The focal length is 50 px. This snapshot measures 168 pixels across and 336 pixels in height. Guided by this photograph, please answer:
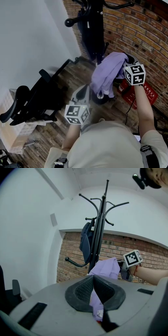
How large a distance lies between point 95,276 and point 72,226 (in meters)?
0.785

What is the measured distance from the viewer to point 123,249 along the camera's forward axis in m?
0.529

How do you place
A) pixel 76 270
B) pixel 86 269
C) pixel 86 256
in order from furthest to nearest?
pixel 76 270 → pixel 86 269 → pixel 86 256

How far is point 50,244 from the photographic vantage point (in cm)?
77.3

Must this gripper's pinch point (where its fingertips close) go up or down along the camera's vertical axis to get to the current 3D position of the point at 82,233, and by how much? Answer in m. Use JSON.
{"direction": "up", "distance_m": 0.170}

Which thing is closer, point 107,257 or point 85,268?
point 107,257

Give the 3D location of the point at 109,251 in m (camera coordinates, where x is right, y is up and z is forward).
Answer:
(0.339, 0.002, 0.597)

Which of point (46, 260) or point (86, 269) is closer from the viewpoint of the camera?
point (86, 269)

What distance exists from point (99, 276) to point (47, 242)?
996 millimetres

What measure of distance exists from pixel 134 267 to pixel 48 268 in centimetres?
106.8

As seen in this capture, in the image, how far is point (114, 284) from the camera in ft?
0.192

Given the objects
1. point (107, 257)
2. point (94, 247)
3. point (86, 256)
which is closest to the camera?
point (86, 256)

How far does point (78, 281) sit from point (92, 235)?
0.257 meters

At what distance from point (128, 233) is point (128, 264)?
47.6 cm

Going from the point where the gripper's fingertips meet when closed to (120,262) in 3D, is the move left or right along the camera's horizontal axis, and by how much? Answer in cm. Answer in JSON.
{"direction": "right", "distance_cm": 16.9}

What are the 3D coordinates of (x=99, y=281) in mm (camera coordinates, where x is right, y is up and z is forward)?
(28, -57, 83)

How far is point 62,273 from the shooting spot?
0.844 m

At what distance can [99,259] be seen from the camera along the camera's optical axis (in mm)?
636

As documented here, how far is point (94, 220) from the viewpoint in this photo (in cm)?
31.3

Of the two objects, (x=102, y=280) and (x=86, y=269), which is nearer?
(x=102, y=280)

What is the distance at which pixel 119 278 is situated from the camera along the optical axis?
49.7cm

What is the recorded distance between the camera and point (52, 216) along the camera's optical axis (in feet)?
2.275

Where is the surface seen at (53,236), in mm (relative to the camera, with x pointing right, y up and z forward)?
(-538, 267, 781)

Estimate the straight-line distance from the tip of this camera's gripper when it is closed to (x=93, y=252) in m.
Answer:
0.154

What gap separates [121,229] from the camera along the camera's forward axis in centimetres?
44.0

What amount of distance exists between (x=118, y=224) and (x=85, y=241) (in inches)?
21.38

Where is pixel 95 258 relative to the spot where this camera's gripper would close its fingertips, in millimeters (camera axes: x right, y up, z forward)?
(34, 14, 142)
